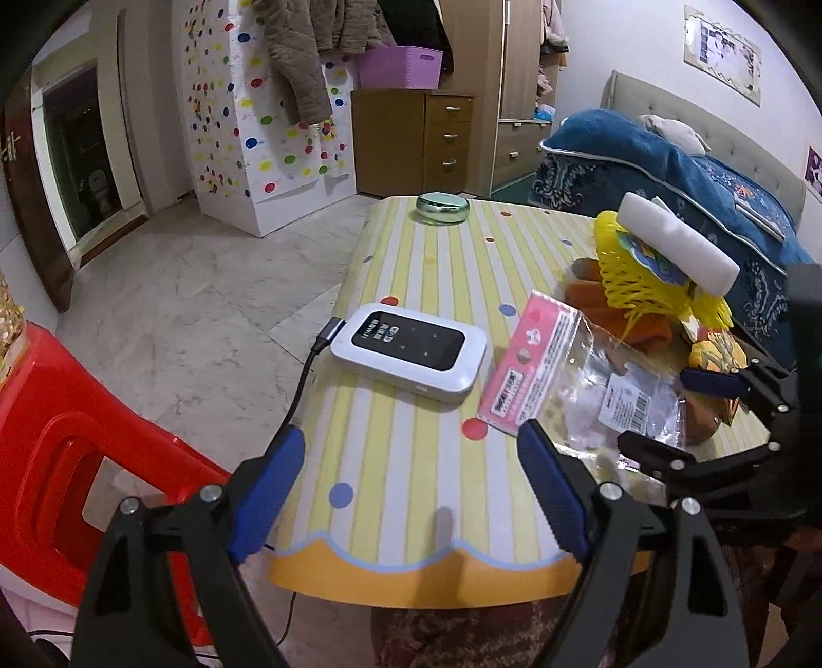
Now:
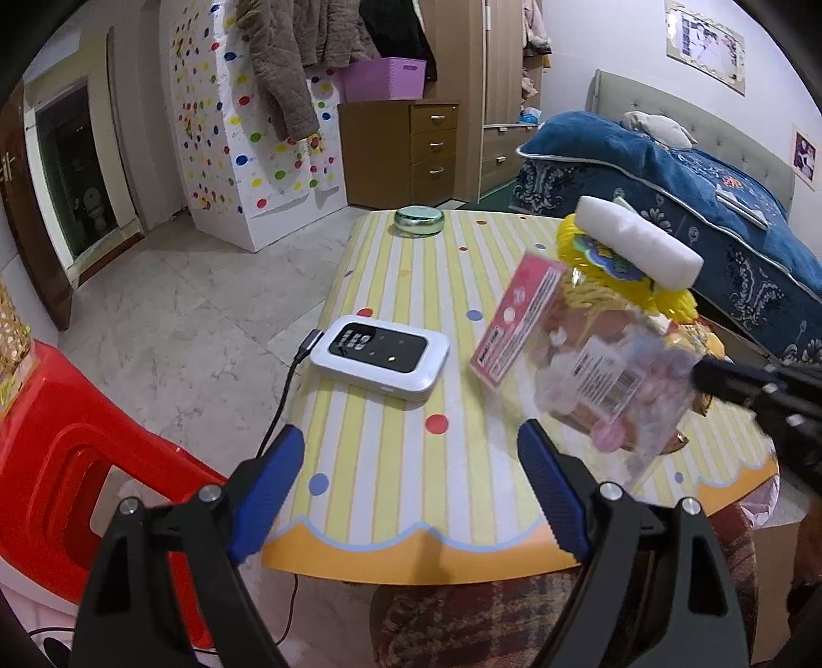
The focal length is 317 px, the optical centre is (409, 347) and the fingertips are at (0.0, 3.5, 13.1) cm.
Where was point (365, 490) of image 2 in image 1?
[396, 503]
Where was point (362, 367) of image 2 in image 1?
[391, 361]
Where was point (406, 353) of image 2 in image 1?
[441, 348]
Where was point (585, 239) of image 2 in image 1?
[629, 238]
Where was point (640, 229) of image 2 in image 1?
[686, 232]
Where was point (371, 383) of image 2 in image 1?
[401, 380]
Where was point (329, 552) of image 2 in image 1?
[354, 573]
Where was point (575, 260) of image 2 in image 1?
[616, 258]
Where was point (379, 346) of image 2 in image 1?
[410, 339]
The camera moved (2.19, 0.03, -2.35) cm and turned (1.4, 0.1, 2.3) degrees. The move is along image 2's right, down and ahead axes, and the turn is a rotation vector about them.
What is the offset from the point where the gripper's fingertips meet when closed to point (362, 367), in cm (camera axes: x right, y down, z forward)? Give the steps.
Same point in image 1: (391, 361)
Lens distortion: small
Without the rotation = (391, 361) rotated by (-1.4, -0.1, -2.3) degrees = (391, 369)
Disparity in x = 391 - 362 = 29 px
Pixels from centre = 391 - 409 = -18 px
Depth = (focal length * move right - pixels from centre * move ahead) / disparity = (317 * 2.19 - (-18) * (-2.35)) / 29 = (694.23 - 42.3) / 29 = 651.93 / 29 = 22.5 cm
Right of the camera = (x - centre x) * depth / focal length = (362 - 409) * 22.5 / 317 = -3.3 cm
Down from the camera = (y - centre y) * depth / focal length = (367 - 347) * 22.5 / 317 = 1.4 cm
Offset = (right, down, depth) - fingertips = (-3.3, 1.4, 22.5) - (0.0, 3.5, 13.1) = (-3.3, -2.1, 9.4) cm
Between the fingers? no
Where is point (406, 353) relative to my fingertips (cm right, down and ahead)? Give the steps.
Same point in image 1: (441, 348)
Lens distortion: small
Without the rotation = (441, 348) rotated by (-1.4, -0.1, -2.3) degrees = (441, 354)
Disparity in x = 441 - 406 = 35 px
Pixels from centre = 441 - 409 = 32 px
Depth = (focal length * move right - pixels from centre * move ahead) / disparity = (317 * 2.19 - 32 * (-2.35)) / 35 = (694.23 - (-75.2)) / 35 = 769.43 / 35 = 22.0 cm
Right of the camera = (x - centre x) * depth / focal length = (406 - 409) * 22.0 / 317 = -0.2 cm
Down from the camera = (y - centre y) * depth / focal length = (353 - 347) * 22.0 / 317 = 0.4 cm
Offset = (right, down, depth) - fingertips = (-0.2, 0.4, 22.0) - (0.0, 3.5, 13.1) = (-0.2, -3.1, 8.9) cm
Between the fingers? no
